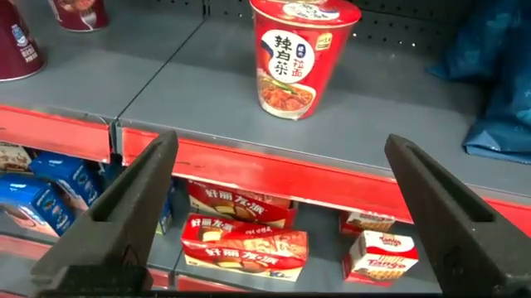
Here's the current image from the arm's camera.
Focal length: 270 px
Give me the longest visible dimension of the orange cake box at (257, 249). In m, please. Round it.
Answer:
0.25
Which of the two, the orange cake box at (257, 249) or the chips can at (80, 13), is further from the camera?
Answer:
orange cake box
